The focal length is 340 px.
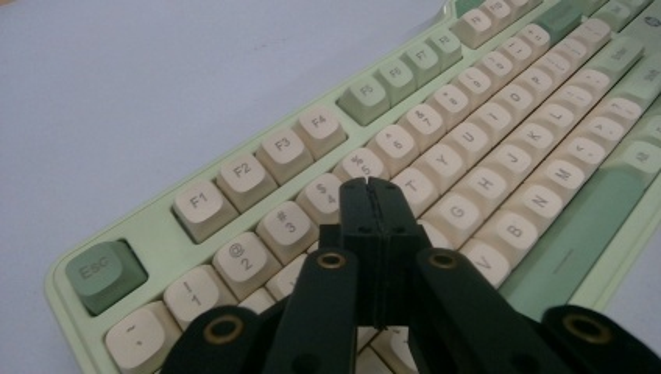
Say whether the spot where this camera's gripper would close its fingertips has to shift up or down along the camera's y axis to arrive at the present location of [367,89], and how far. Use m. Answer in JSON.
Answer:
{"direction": "up", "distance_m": 0.052}

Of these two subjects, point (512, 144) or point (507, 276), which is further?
point (512, 144)

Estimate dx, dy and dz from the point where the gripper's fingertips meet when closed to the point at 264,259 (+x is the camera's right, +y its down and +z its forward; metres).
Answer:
(-0.032, 0.017, 0.001)

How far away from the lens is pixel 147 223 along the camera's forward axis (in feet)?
0.412

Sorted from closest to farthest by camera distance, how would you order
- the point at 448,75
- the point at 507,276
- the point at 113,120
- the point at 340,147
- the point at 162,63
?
the point at 507,276 → the point at 340,147 → the point at 448,75 → the point at 113,120 → the point at 162,63

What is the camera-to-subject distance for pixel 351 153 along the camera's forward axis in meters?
0.136

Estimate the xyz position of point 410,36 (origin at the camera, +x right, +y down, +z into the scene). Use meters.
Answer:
(0.056, -0.106, 0.238)

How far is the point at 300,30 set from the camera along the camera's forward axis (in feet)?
0.792

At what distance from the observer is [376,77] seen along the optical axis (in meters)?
0.160

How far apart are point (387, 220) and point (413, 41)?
142 millimetres

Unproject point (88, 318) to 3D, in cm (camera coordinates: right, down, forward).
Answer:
(-7.8, 4.2, 10.8)

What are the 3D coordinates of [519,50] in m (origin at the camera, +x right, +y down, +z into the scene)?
(0.099, -0.072, 0.176)

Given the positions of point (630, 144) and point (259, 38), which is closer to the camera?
point (630, 144)

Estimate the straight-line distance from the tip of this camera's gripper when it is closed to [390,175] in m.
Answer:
0.033

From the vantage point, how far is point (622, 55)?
0.181m

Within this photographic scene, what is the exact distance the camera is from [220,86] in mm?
210

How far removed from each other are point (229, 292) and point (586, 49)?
220 mm

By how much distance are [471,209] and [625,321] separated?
7.9 cm

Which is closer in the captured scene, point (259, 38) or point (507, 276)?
point (507, 276)

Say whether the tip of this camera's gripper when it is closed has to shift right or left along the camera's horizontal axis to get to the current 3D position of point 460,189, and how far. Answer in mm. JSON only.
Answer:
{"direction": "right", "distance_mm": 42}

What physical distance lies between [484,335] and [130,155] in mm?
189

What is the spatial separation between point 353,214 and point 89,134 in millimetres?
180

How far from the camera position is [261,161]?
0.135m

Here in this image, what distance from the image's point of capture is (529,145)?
5.77 inches

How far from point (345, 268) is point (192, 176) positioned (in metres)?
0.093

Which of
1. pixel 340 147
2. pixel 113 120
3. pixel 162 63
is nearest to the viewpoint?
pixel 340 147

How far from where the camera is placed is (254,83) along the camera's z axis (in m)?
0.211
